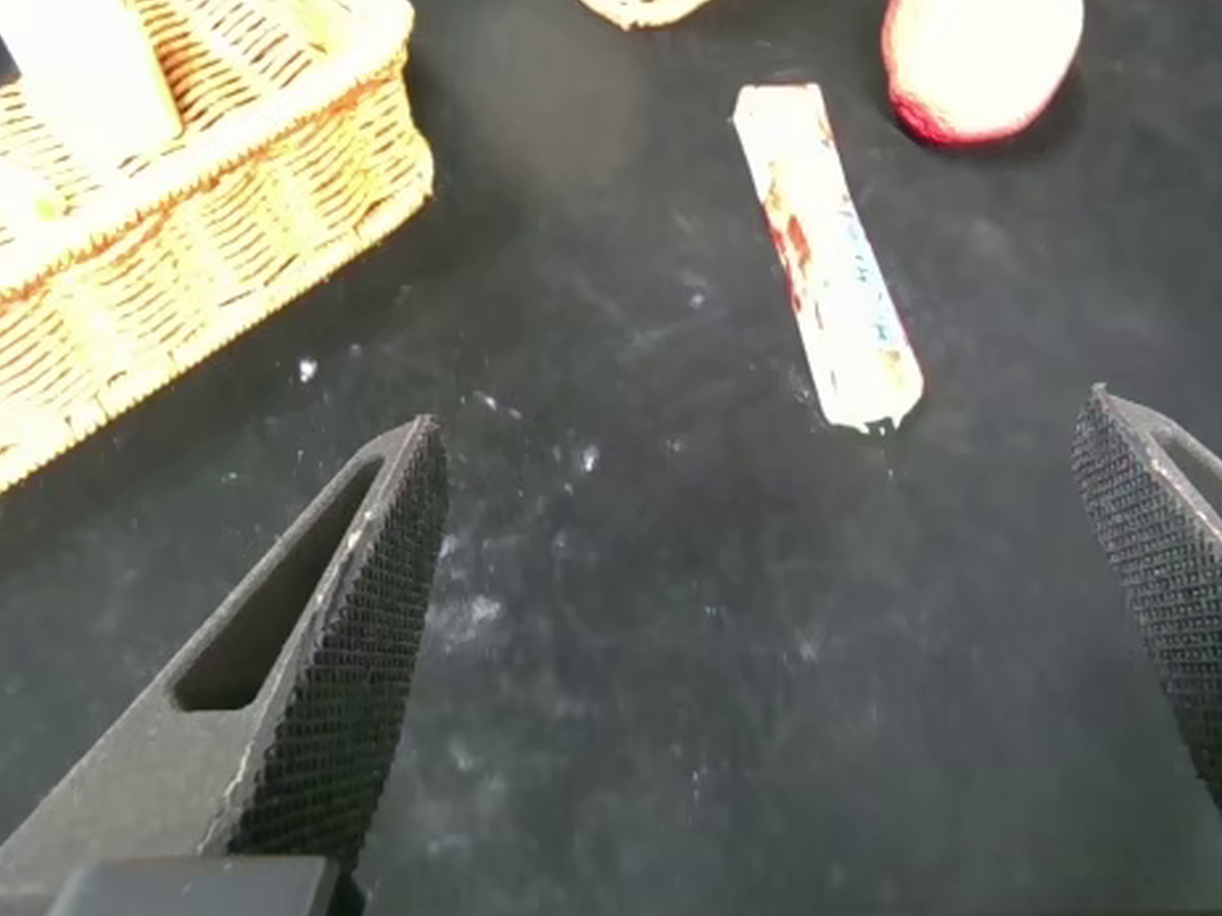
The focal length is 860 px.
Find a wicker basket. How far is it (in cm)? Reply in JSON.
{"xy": [154, 241], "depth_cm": 21.8}
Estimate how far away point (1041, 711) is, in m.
0.251
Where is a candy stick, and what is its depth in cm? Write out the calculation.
Location: (830, 254)
Opposite edges: (783, 267), (866, 242)
Span in pixels = sqrt((866 - 783)^2 + (267 - 242)^2) = 87 px
Real span: about 2.8 cm
Depth = focal length * real span / span in pixels = 860 * 2.8 / 87 = 27.7 cm
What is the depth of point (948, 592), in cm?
26.1
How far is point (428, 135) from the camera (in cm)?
30.1
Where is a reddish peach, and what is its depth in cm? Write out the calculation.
Location: (983, 54)
Opposite edges: (885, 68), (1070, 68)
Span in pixels = 1070 - 885 = 185 px
Real span: about 6.4 cm
Depth = focal length * real span / span in pixels = 860 * 6.4 / 185 = 29.8 cm
